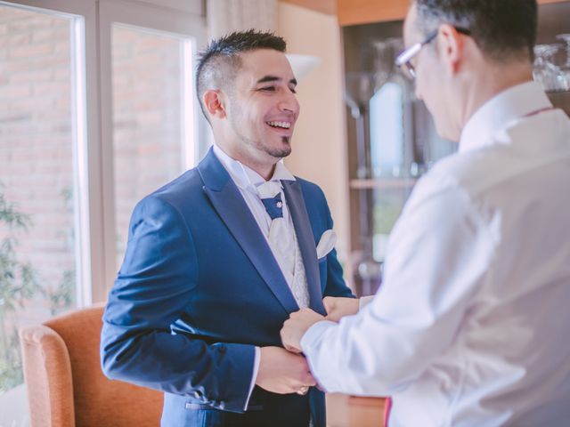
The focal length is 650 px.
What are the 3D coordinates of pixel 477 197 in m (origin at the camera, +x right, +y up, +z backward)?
(0.27, 0.02, -0.91)

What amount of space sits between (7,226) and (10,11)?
892 millimetres

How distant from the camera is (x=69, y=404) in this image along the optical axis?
2266mm

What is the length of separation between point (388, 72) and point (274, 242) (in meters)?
2.13

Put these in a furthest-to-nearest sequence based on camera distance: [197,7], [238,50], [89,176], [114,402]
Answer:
1. [197,7]
2. [89,176]
3. [114,402]
4. [238,50]

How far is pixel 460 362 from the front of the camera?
986 mm

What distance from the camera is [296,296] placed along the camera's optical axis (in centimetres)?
161

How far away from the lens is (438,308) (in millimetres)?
925

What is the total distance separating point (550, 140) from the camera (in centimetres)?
101

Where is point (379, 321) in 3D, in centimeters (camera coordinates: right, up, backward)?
(14, -16, -98)

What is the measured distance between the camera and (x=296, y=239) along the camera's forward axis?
1698 mm

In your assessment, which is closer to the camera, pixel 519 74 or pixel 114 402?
pixel 519 74

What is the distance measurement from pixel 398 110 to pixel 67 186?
1.76m

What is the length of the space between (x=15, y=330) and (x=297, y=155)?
199 cm

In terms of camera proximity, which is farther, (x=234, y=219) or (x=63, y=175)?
(x=63, y=175)

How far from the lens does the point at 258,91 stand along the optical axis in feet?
5.89

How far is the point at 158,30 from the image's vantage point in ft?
10.9

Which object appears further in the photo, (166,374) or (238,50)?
(238,50)

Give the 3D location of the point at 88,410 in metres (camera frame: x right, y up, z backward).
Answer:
(-0.73, -0.74, -2.44)

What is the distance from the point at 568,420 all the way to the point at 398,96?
2.68 metres

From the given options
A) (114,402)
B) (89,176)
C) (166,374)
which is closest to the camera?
(166,374)

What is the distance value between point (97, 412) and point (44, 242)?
844 millimetres

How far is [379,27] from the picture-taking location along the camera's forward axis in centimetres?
343
